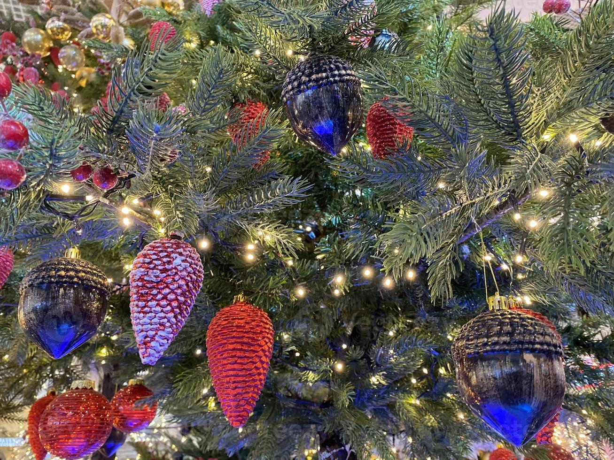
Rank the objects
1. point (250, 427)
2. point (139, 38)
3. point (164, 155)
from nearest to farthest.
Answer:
point (164, 155) < point (250, 427) < point (139, 38)

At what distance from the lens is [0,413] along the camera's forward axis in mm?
1007

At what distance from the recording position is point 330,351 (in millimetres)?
741

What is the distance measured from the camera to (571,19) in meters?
0.83

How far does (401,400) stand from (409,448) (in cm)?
17

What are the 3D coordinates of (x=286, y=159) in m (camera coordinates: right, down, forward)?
(-0.04, -0.13, 0.77)

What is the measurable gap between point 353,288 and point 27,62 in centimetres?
120

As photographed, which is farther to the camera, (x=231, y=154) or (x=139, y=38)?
(x=139, y=38)

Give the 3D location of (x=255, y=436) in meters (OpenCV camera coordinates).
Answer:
(-0.10, 0.39, 0.79)

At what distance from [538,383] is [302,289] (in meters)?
0.34

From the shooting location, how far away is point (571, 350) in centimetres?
70

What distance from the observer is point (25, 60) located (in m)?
1.25

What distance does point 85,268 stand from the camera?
17.6 inches

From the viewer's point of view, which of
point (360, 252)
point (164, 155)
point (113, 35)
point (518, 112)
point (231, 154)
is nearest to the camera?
point (518, 112)

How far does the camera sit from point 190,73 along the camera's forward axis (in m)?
0.70

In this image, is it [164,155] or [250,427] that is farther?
[250,427]

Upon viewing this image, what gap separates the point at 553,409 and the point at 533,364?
5cm

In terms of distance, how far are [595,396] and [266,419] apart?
1.81 ft

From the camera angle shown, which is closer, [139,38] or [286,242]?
[286,242]

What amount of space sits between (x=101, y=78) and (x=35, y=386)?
0.83 metres

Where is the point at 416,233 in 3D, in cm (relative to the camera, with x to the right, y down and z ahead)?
(9, 0, 36)

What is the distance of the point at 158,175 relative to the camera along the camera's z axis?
480mm

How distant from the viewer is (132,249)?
68 centimetres
